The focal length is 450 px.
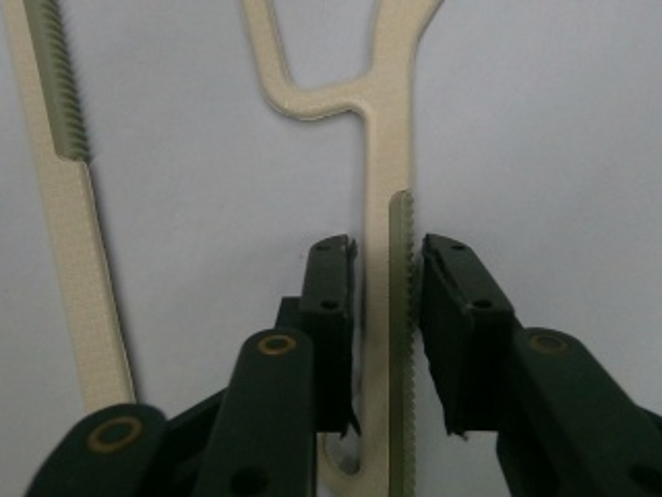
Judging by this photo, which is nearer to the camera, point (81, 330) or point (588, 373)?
point (588, 373)

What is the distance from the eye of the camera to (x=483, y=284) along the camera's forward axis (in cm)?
7.6

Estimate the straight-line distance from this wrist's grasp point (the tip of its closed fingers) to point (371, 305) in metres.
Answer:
0.021

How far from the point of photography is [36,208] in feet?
0.316

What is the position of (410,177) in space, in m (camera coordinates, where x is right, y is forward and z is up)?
(0.017, 0.095, 0.015)

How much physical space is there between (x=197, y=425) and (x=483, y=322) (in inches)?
1.76

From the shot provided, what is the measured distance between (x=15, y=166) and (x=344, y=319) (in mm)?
78

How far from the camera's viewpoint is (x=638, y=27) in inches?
3.70

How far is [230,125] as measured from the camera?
110 mm

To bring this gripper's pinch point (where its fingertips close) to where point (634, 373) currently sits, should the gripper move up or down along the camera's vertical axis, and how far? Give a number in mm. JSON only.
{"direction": "down", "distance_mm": 19}

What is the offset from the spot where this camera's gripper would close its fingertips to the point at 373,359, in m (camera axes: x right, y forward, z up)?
(-0.004, -0.021, -0.015)

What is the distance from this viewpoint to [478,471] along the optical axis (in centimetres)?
10.2

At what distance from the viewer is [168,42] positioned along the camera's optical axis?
0.112 metres

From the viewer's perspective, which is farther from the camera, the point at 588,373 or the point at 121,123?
the point at 121,123

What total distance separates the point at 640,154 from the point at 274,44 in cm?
8.5

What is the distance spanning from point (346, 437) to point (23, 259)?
7.8 centimetres

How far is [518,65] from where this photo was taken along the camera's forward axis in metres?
0.095

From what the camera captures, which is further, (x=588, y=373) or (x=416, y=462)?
(x=416, y=462)

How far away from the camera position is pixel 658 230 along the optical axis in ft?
0.352

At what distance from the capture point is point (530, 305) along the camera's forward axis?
9.4 centimetres

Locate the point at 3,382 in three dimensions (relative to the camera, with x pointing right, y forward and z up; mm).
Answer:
(-77, 107, -31)

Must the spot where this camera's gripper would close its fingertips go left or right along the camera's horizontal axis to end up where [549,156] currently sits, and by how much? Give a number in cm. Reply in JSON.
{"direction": "right", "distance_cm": 3.4}

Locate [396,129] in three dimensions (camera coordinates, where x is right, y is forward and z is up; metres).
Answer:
(0.014, 0.094, 0.025)

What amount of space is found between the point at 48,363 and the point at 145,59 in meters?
0.074
